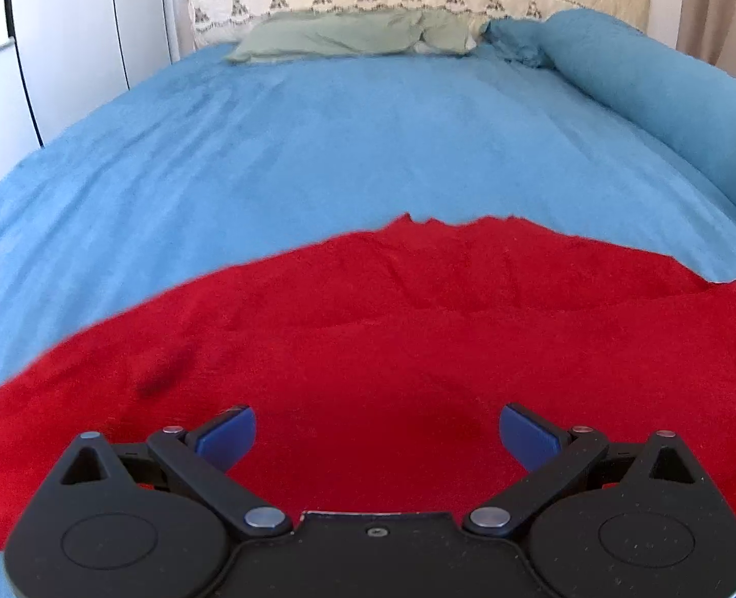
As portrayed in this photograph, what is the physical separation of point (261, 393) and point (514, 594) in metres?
0.145

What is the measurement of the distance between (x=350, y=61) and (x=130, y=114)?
490mm

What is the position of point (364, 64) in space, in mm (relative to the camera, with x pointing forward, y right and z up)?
(713, -11, 511)

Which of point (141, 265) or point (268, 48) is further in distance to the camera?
point (268, 48)

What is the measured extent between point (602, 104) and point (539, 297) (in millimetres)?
663

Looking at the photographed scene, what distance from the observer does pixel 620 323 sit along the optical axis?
194mm

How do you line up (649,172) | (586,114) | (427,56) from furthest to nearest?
(427,56) > (586,114) > (649,172)

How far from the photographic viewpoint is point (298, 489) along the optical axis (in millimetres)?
136

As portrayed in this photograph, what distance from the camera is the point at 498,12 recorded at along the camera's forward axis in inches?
39.94

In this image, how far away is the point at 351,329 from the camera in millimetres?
193

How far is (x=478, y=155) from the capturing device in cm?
35.8

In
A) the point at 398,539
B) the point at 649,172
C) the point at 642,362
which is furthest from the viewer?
the point at 649,172

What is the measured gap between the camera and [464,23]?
0.851 meters

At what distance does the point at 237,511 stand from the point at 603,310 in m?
0.225

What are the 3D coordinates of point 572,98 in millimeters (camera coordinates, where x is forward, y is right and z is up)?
(591, 394, 400)

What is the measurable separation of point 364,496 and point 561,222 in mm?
253

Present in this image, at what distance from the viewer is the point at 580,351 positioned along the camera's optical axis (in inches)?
7.10

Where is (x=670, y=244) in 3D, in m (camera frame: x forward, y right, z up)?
(0.262, 0.274, 0.055)

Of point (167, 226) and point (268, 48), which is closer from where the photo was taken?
point (167, 226)

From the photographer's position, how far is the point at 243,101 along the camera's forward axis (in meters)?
0.528

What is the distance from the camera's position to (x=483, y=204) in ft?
0.948

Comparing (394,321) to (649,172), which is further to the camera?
(649,172)

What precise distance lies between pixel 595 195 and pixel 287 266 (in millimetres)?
293
